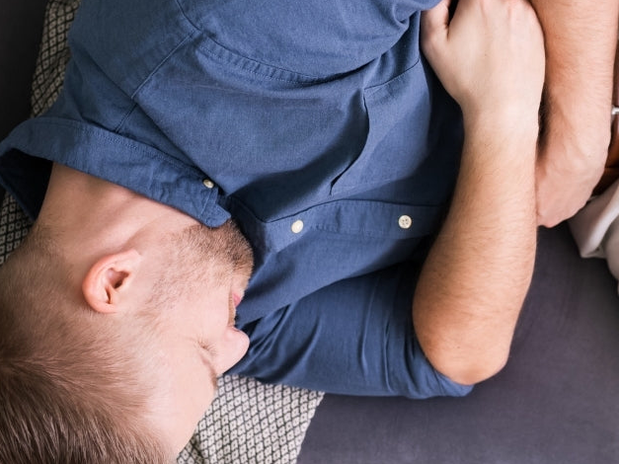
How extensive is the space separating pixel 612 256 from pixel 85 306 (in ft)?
2.12

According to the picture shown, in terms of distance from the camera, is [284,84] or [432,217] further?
[432,217]

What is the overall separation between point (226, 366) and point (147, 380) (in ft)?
0.41

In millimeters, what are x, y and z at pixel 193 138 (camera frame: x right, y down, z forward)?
(-109, -92, 1049)

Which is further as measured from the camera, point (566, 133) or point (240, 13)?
point (566, 133)

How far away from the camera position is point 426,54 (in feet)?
3.79

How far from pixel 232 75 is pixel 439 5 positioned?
0.91ft

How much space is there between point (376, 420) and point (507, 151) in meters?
0.37

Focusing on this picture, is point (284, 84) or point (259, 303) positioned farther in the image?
point (259, 303)

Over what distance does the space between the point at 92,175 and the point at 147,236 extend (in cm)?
8

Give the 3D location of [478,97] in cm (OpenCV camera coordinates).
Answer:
(19, -15, 113)

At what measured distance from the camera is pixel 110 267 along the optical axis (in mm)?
1019

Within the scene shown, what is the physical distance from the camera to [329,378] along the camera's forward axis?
1.23 meters

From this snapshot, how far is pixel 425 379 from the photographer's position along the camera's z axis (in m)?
1.20

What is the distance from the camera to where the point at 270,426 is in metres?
1.26

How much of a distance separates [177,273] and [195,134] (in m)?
0.14

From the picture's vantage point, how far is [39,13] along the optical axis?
49.7 inches

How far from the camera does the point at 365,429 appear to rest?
4.17 feet

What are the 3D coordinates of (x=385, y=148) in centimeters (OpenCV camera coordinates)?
(8, -9, 115)

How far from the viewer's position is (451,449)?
4.06 feet

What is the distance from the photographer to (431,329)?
3.90 feet
